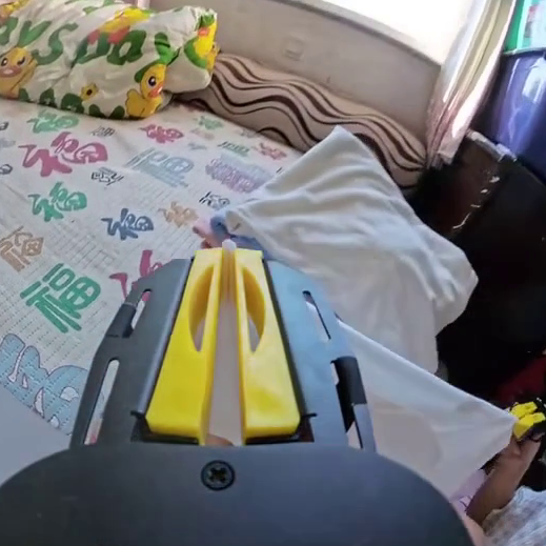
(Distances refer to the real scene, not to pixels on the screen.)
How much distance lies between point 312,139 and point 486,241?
802mm

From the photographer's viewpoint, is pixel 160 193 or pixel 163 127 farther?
pixel 163 127

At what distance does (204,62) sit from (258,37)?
0.549m

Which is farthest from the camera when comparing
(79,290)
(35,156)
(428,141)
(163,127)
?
(428,141)

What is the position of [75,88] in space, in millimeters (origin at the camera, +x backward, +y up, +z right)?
(-807, 697, -736)

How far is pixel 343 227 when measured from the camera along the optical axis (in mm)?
469

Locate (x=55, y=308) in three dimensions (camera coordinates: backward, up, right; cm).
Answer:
(-39.7, -6.8, -35.3)

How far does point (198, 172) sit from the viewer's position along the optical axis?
0.817 m

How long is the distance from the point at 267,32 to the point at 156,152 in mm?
1132

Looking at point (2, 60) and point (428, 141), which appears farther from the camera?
point (428, 141)

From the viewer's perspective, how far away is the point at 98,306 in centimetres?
43.4

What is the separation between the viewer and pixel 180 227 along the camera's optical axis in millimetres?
630

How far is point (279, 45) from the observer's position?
133.4 cm

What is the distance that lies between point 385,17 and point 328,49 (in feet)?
1.547

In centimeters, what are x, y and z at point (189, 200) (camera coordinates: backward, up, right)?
(-70.9, 18.3, -20.9)

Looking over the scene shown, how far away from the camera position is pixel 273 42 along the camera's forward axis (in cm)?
133.1

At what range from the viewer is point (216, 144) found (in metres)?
1.005

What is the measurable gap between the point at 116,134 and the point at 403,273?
94.0 cm

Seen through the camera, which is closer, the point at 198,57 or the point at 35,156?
the point at 35,156

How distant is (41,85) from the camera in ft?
2.526

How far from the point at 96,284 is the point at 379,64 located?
1.641m

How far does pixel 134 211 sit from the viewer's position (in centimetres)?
60.7

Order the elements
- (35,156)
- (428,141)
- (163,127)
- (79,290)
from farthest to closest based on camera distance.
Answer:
(428,141), (163,127), (35,156), (79,290)
